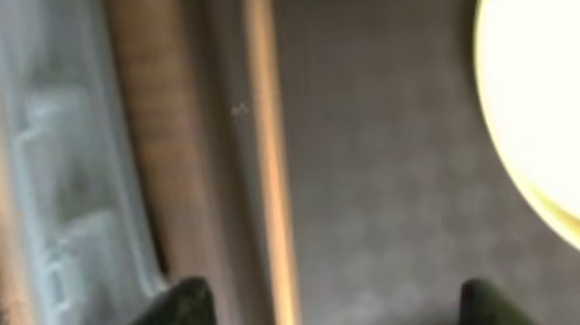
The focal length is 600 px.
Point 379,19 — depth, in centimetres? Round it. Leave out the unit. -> 25
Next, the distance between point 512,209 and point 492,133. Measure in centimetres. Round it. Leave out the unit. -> 4
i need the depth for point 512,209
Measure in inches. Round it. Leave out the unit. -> 10
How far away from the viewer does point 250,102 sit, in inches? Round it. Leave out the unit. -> 10
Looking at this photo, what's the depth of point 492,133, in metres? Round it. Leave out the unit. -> 0.23
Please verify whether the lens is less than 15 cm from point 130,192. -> no
